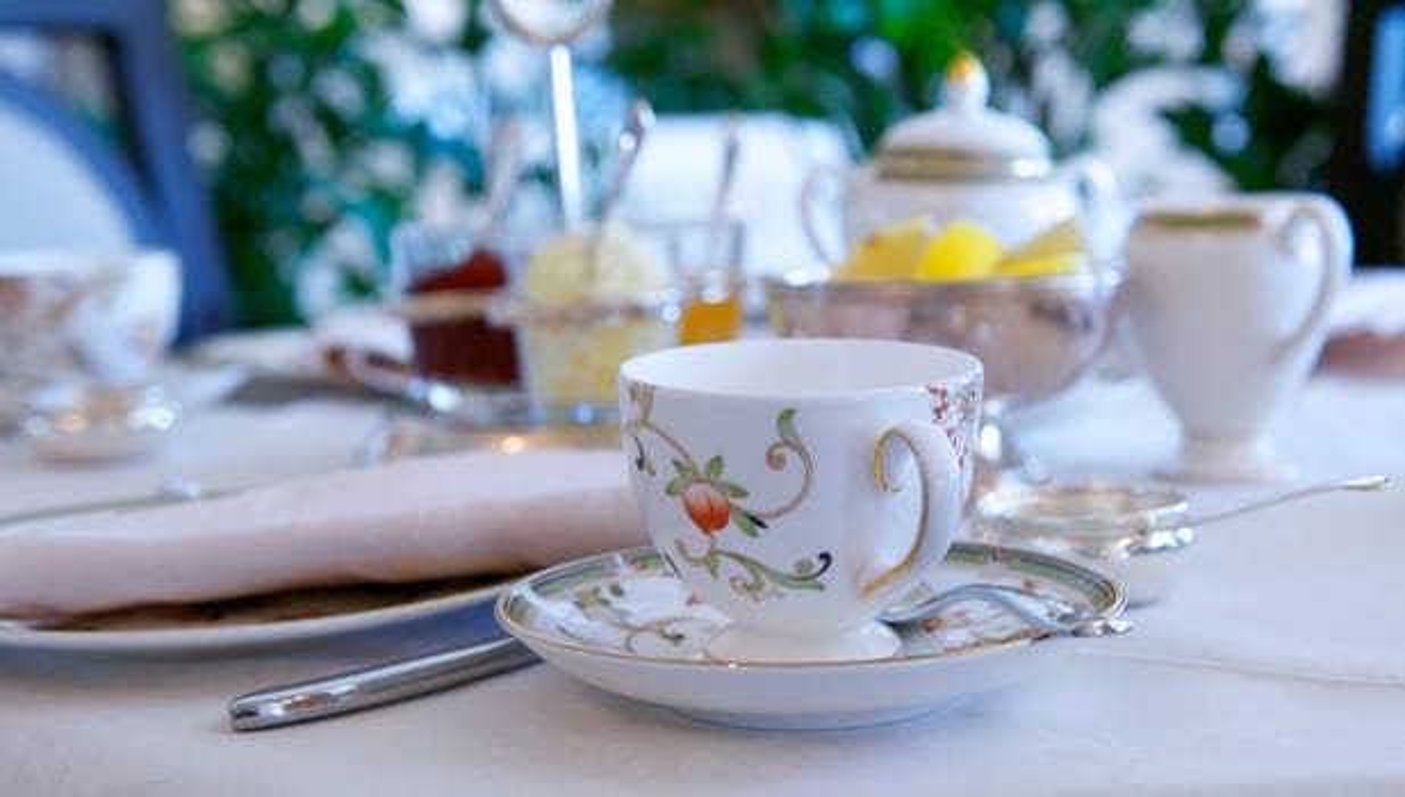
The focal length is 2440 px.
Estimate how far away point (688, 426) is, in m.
0.585
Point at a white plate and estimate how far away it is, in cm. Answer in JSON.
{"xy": [675, 670], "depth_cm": 55.4}
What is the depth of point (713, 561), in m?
0.594
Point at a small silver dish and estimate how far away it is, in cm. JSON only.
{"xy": [1096, 529], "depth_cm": 67.1}
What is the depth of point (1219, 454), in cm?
82.7
